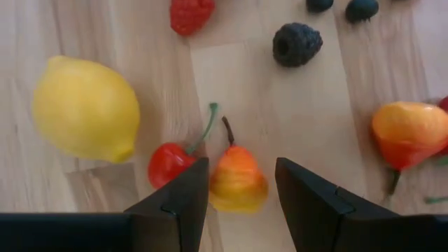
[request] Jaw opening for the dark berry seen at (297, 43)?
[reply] 0.024 metres
